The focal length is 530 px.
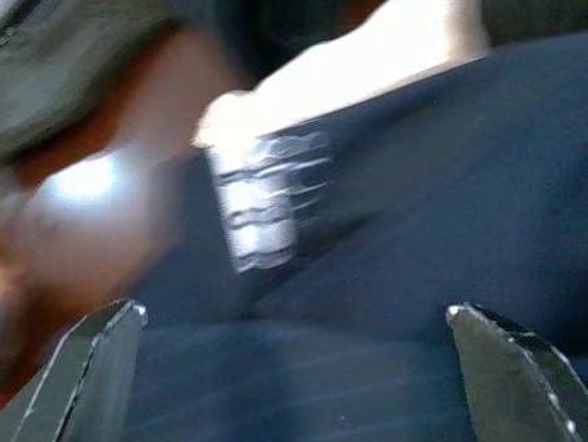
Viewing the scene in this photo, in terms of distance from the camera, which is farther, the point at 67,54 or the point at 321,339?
the point at 67,54

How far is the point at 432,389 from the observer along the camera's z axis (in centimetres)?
10.3

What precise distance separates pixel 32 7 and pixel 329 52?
368 mm

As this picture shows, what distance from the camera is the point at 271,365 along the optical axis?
0.121 m

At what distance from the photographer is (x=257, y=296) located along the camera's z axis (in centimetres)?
13.5

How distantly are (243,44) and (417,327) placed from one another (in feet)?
0.743

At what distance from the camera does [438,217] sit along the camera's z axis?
0.108 meters

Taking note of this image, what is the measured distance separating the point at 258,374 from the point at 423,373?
38 millimetres

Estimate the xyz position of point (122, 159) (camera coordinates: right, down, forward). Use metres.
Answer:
(-0.124, -0.044, 0.372)

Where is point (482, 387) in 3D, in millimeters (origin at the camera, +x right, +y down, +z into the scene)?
(32, 28, 89)

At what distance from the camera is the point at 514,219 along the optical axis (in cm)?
10.2

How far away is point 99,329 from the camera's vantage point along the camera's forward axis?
0.081m

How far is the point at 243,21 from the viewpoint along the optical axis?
0.296 meters

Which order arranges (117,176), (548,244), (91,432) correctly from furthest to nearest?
(117,176), (548,244), (91,432)

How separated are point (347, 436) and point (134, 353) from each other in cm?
4.5

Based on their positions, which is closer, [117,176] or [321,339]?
[321,339]

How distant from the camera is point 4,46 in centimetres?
44.8

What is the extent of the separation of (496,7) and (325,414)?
12.1cm

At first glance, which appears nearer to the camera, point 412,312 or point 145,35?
point 412,312

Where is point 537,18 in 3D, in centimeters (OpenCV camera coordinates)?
(6.6, -5.5, 14.8)

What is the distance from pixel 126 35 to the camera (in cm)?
38.5

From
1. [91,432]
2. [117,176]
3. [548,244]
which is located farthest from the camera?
[117,176]
